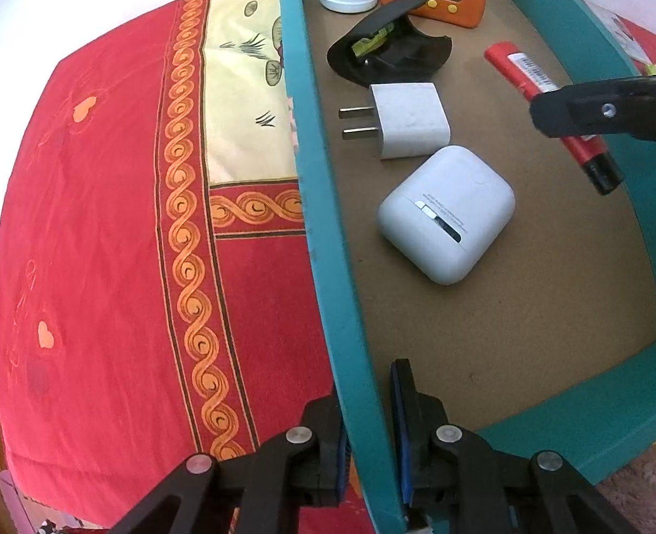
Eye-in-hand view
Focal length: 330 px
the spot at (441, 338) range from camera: 0.130 meters
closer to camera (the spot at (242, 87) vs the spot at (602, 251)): The spot at (602, 251)
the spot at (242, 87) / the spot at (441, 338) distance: 0.172 meters
